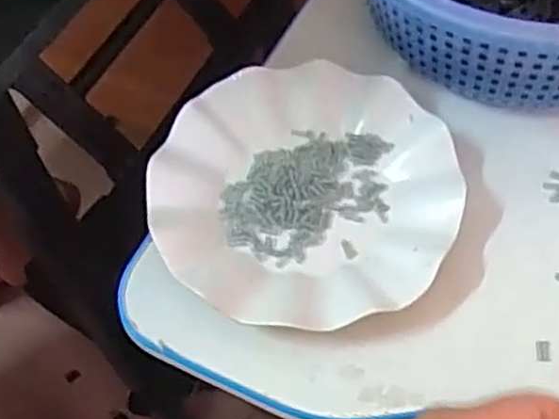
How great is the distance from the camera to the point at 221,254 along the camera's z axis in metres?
0.43

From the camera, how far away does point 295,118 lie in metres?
0.48

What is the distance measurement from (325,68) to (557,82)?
148 mm

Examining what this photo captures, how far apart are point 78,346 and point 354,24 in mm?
773

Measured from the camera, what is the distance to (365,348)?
40.9cm

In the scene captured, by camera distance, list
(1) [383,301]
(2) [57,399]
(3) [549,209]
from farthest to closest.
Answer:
(2) [57,399], (3) [549,209], (1) [383,301]

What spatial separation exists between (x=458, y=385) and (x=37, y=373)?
867 mm

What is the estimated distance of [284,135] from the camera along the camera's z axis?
1.579ft

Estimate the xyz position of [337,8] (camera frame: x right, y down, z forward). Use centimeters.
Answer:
(4.4, -15.0, 54.6)

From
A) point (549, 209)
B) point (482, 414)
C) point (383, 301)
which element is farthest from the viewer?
point (549, 209)

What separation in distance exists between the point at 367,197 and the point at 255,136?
85 millimetres

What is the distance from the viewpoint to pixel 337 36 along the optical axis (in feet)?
1.76

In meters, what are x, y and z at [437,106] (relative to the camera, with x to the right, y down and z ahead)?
(0.106, -0.069, 0.491)

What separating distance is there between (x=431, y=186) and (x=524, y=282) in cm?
7.7

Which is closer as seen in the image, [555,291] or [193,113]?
[555,291]

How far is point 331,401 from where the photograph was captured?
39.7 cm

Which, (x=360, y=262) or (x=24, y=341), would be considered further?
(x=24, y=341)

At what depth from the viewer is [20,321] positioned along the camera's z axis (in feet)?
3.79

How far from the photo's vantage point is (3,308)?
1173mm

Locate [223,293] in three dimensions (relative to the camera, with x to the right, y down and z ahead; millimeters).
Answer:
(-30, 46, 409)

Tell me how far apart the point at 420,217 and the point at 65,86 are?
12.36 inches

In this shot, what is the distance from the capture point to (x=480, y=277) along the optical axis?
42.4 centimetres
